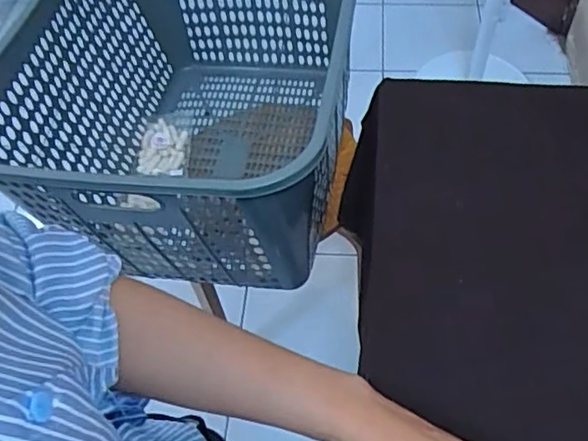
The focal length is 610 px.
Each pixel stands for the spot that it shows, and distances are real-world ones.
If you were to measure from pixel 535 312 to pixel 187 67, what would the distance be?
85.9cm

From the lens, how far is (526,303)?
1.709 feet

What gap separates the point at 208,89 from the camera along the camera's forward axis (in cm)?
113.8

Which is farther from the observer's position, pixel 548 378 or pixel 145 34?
pixel 145 34

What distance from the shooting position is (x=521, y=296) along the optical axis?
0.53 m

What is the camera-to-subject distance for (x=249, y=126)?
1.07m

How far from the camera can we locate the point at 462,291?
0.53 metres

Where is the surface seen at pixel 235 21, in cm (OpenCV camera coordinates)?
(-10.6, -36.3, 109.0)

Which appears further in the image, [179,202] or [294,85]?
[294,85]

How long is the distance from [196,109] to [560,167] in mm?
702

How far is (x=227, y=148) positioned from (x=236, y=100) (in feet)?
0.36

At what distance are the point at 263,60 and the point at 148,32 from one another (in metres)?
0.21

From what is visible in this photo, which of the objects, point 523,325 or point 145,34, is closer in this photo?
point 523,325

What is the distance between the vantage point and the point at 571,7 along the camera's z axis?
1.66 meters

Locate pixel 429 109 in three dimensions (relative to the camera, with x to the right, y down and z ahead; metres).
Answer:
(0.144, -0.118, 0.632)

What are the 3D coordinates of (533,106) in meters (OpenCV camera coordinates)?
(0.251, -0.119, 0.613)

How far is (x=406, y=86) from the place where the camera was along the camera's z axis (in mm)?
657

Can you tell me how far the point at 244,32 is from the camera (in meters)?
1.11

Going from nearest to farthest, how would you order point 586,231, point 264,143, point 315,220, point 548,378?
1. point 548,378
2. point 586,231
3. point 315,220
4. point 264,143

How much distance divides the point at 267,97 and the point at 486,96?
55.7cm

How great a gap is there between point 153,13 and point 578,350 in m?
0.93

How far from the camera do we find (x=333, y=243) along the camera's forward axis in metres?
1.41

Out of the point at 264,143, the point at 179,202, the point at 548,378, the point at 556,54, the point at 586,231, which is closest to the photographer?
the point at 548,378
